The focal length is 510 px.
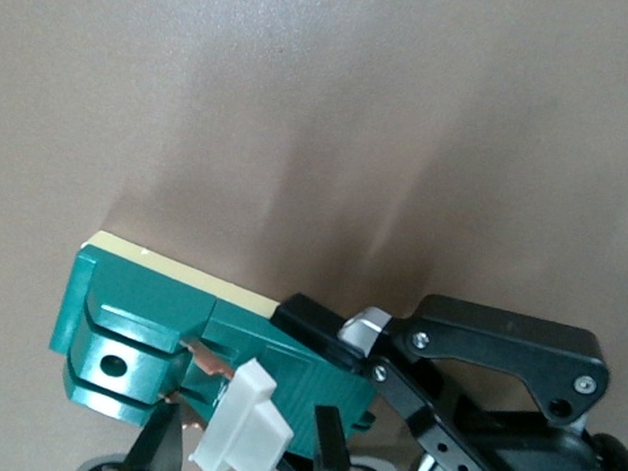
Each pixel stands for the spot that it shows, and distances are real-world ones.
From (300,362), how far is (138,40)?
0.125m

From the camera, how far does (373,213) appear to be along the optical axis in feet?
0.629

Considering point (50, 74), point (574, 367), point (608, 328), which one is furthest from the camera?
point (608, 328)

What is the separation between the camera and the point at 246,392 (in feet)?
0.501

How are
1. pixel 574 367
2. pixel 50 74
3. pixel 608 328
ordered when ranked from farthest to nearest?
pixel 608 328
pixel 50 74
pixel 574 367

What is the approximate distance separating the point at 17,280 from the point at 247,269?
0.309 feet

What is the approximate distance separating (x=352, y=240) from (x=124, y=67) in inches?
4.06

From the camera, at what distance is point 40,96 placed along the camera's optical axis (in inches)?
7.01

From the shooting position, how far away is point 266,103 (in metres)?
0.180

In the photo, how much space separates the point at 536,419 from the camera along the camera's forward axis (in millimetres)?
172

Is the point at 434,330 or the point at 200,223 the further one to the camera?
the point at 200,223

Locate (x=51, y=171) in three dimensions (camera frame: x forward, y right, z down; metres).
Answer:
(0.186, -0.099, -0.024)

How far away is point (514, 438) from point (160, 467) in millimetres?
109

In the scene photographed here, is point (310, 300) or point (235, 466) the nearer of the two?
point (235, 466)

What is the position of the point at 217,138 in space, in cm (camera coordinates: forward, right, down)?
(18.3, -3.5, -3.5)

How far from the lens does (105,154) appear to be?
184 millimetres

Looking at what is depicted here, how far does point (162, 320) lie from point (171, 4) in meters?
0.106

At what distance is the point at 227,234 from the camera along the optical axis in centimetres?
19.4

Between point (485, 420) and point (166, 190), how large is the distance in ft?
0.462

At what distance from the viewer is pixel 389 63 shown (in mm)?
177

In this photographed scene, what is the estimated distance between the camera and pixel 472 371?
21.0 centimetres

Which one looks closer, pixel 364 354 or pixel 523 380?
pixel 523 380

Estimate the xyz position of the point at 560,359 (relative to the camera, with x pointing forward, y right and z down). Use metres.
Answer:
(0.151, 0.072, 0.036)
